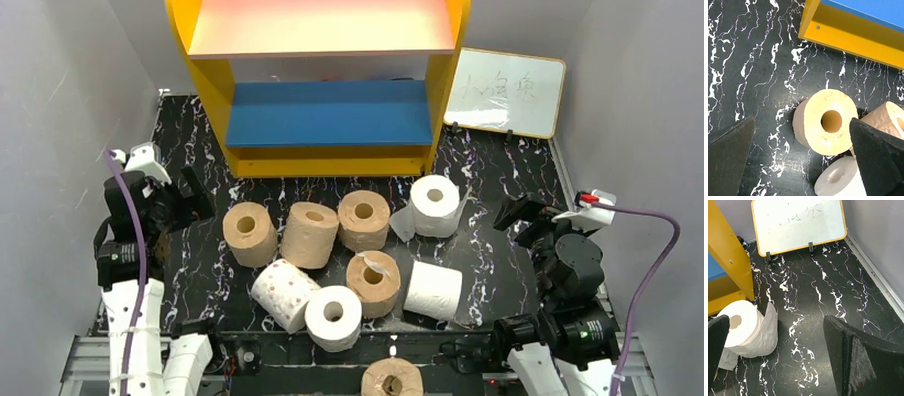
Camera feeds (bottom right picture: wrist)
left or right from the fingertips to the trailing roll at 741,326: left
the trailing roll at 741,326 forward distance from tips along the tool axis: 0.09 m
